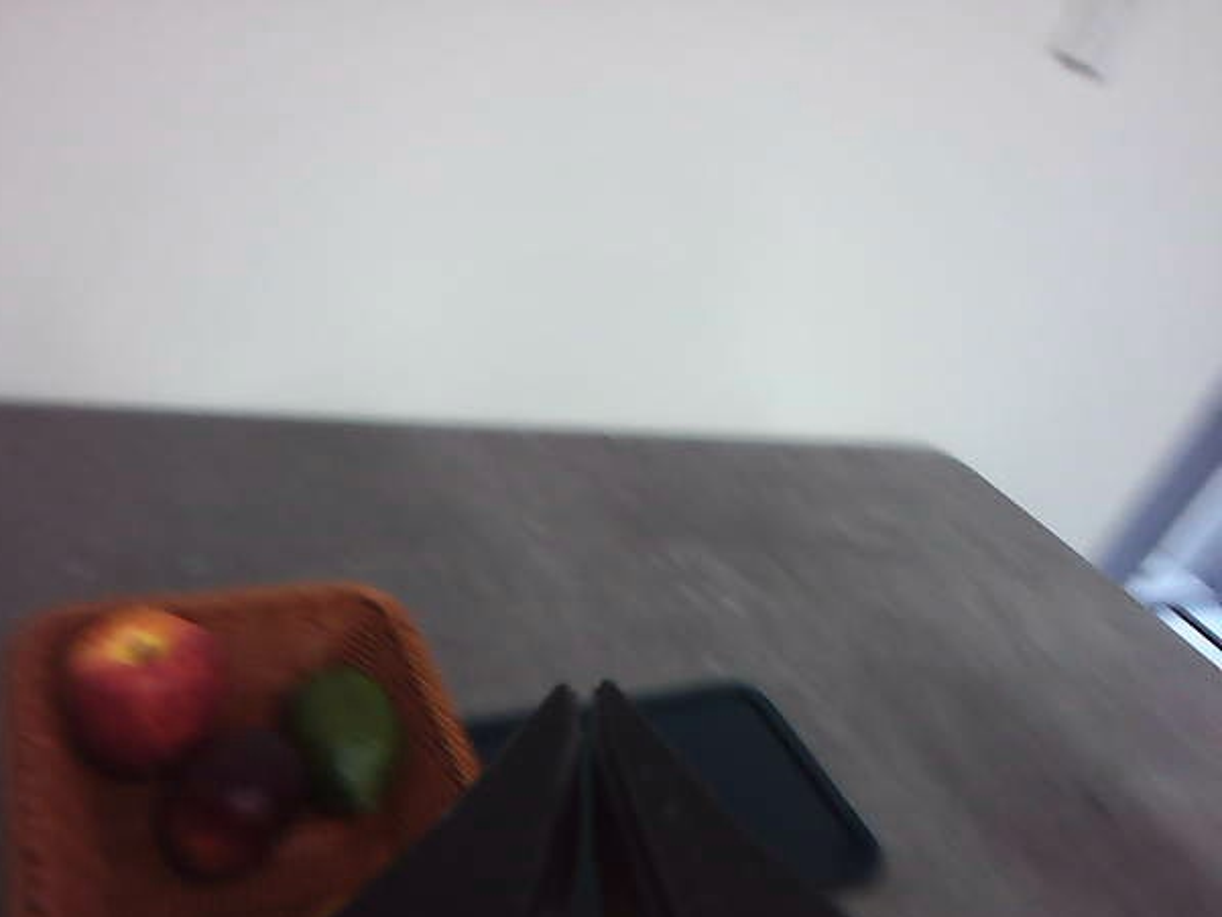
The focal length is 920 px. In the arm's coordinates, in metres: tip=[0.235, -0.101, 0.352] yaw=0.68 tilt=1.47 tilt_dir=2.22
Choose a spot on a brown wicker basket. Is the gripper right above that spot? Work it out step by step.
Brown wicker basket: pixel (98, 903)
Going straight down, the gripper lands: below the image
Offset right in the image: about -0.131 m
Offset up in the image: about 0.174 m
Image right, in the arm's axes = (cos(yaw), sin(yaw)) = (cos(0.68), sin(0.68)) = (0.778, 0.629)
Image up, in the arm's axes = (-sin(yaw), cos(yaw)) = (-0.629, 0.778)
Move = offset right * image right + offset up * image up = -0.131 * (0.778, 0.629) + 0.174 * (-0.629, 0.778) = (-0.211, 0.053) m
New position = tip + move = (0.235, -0.101) + (-0.211, 0.053) = (0.024, -0.048) m
Length of the move = sqrt((-0.211)^2 + 0.053^2) = 0.218 m
Lined up (within 0.02 m)? 0.218 >= 0.02, so no
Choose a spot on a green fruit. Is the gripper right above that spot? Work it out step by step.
Green fruit: pixel (342, 722)
Going straight down, the gripper lands: below the image
Offset right in the image: about -0.055 m
Offset up in the image: about 0.258 m
Image right, in the arm's axes = (cos(yaw), sin(yaw)) = (cos(0.68), sin(0.68)) = (0.778, 0.629)
Image up, in the arm's axes = (-sin(yaw), cos(yaw)) = (-0.629, 0.778)
Move = offset right * image right + offset up * image up = -0.055 * (0.778, 0.629) + 0.258 * (-0.629, 0.778) = (-0.205, 0.166) m
New position = tip + move = (0.235, -0.101) + (-0.205, 0.166) = (0.030, 0.065) m
Length of the move = sqrt((-0.205)^2 + 0.166^2) = 0.264 m
Lined up (within 0.02 m)? 0.264 >= 0.02, so no
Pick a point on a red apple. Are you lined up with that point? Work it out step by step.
Red apple: pixel (145, 669)
Going straight down, the gripper lands: below the image
Offset right in the image: about -0.145 m
Offset up in the image: about 0.244 m
Image right, in the arm's axes = (cos(yaw), sin(yaw)) = (cos(0.68), sin(0.68)) = (0.778, 0.629)
Image up, in the arm's axes = (-sin(yaw), cos(yaw)) = (-0.629, 0.778)
Move = offset right * image right + offset up * image up = -0.145 * (0.778, 0.629) + 0.244 * (-0.629, 0.778) = (-0.266, 0.099) m
New position = tip + move = (0.235, -0.101) + (-0.266, 0.099) = (-0.031, -0.002) m
Length of the move = sqrt((-0.266)^2 + 0.099^2) = 0.284 m
Lined up (within 0.02 m)? 0.284 >= 0.02, so no
